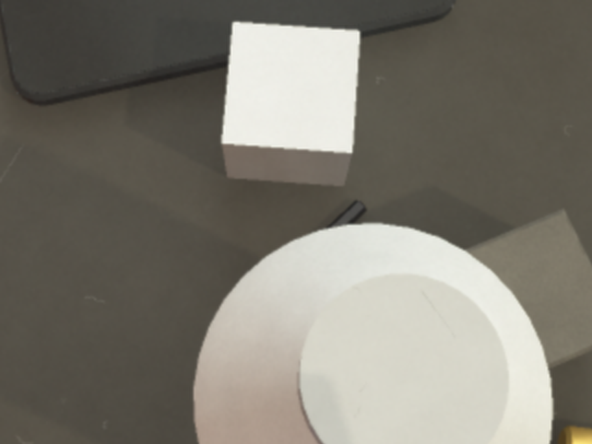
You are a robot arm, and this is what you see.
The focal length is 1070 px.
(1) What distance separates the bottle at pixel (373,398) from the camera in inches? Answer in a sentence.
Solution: The photo places the bottle at pixel (373,398) at a depth of 6.0 in.
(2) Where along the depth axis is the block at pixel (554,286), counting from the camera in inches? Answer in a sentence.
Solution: From the viewpoint of this photo, the block at pixel (554,286) is 11.2 in away.
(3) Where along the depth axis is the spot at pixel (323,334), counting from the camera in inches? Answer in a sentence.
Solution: Measured from the camera, the spot at pixel (323,334) is 6.1 in away.
